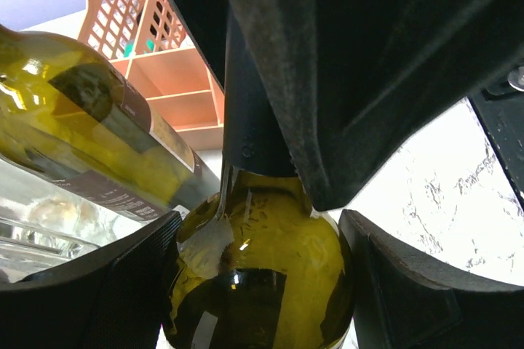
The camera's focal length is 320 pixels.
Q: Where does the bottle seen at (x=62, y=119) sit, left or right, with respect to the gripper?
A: My answer: left.
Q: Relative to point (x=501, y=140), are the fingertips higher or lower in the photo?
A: In the photo, the fingertips appear lower than point (x=501, y=140).
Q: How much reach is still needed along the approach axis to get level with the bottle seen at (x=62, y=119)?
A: Roughly 3.7 cm.
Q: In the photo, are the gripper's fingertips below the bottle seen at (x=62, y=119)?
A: Yes.
